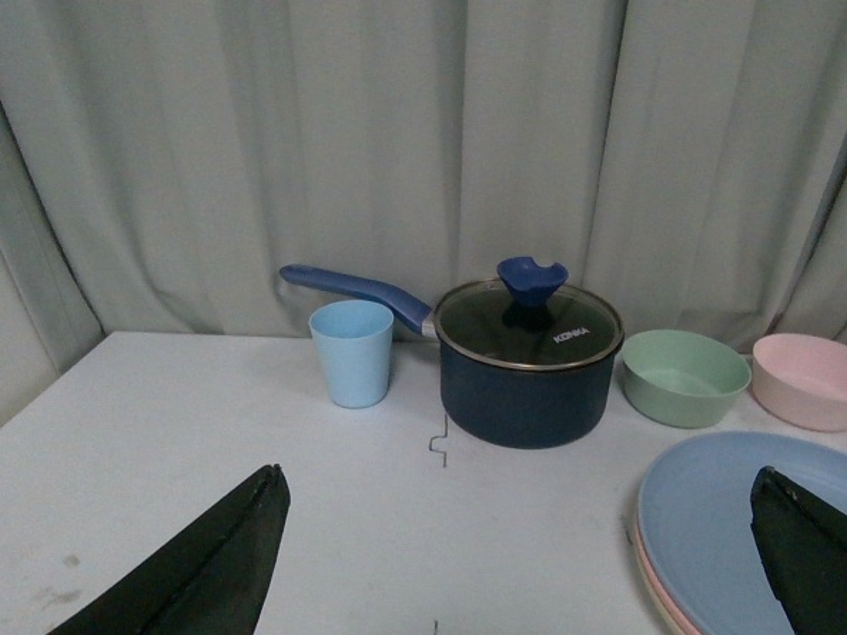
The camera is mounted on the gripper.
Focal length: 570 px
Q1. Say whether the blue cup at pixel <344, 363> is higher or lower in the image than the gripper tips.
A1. higher

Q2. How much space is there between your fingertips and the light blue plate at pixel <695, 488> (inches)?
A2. 15.3 inches

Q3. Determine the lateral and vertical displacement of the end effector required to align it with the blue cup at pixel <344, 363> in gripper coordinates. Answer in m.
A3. left 0.108 metres; down 0.196 metres

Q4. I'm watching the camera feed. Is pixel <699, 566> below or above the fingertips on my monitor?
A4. below

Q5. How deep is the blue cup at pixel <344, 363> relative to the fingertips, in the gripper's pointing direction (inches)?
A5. 14.2 inches

